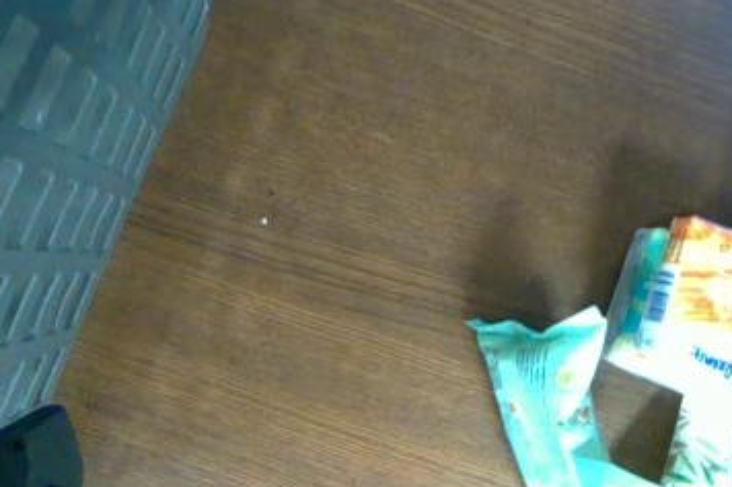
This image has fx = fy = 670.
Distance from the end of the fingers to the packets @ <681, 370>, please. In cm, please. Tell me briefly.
The packets @ <681, 370> sits 25.9 cm from the gripper's fingertips.
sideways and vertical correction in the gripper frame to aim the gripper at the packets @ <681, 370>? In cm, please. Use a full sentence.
The gripper should go 12.8 cm to the right and 13.7 cm down.
